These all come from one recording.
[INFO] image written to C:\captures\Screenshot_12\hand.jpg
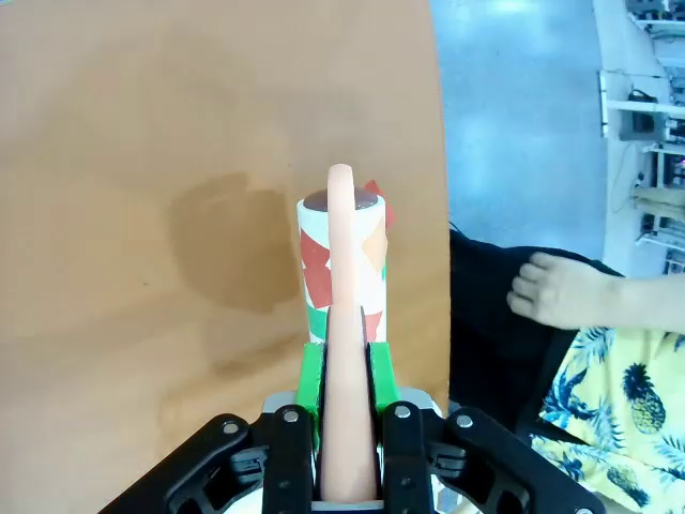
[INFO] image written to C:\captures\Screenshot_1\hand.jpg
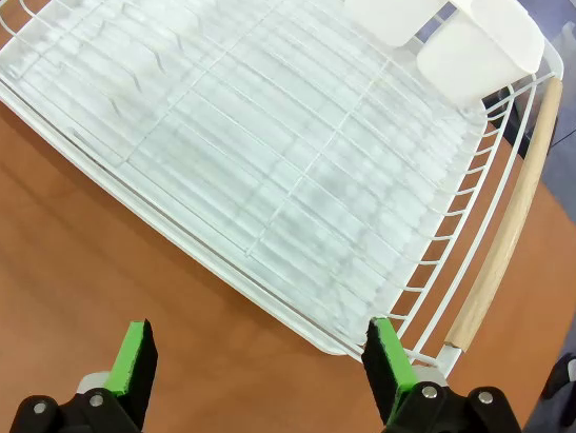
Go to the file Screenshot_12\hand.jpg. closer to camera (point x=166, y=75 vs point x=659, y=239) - Point x=166, y=75
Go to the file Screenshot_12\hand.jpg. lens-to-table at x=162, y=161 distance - 20 cm
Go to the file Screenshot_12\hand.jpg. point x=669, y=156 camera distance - 237 cm
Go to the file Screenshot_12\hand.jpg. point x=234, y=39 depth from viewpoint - 20 cm
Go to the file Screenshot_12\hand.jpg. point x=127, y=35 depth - 17 cm
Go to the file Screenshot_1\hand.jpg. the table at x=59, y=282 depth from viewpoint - 26 cm
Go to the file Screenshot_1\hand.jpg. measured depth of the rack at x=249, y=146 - 31 cm
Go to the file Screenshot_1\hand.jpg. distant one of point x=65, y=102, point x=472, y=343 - Point x=472, y=343
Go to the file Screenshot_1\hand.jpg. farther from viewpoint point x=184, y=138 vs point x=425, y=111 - Point x=425, y=111
